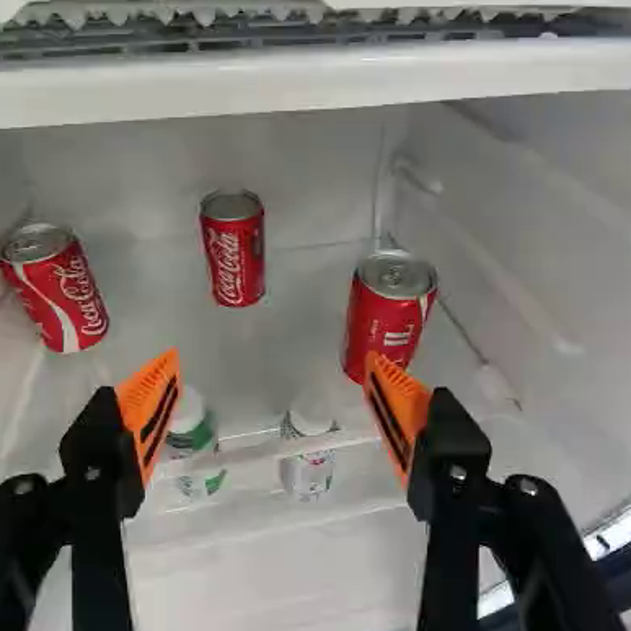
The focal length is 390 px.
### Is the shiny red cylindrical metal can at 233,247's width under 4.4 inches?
Yes

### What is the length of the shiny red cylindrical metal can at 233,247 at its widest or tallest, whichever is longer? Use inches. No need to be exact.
Roughly 4 inches at its longest.

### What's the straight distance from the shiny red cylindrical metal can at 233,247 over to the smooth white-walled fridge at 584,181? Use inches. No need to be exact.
10 inches

